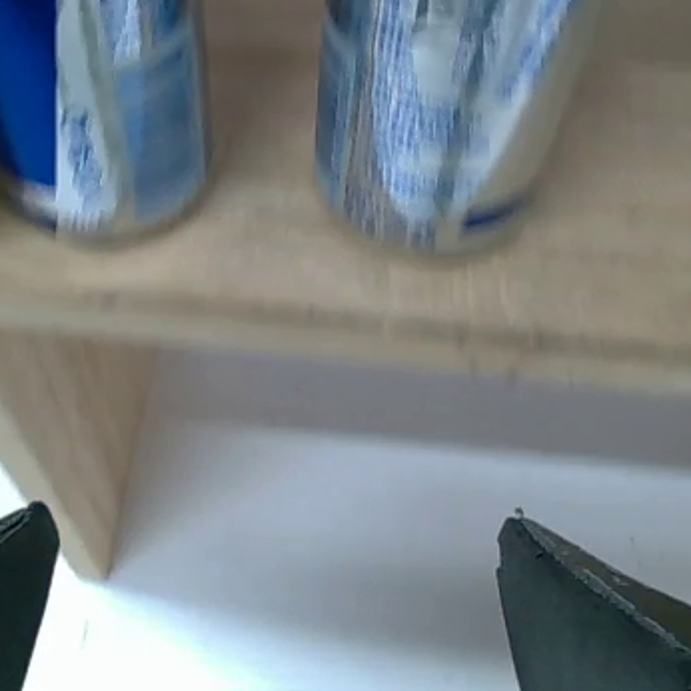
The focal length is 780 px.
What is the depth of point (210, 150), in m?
0.184
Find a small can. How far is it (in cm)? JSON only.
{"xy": [452, 54], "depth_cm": 13.8}
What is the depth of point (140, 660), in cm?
34.3
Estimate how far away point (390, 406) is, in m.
0.408
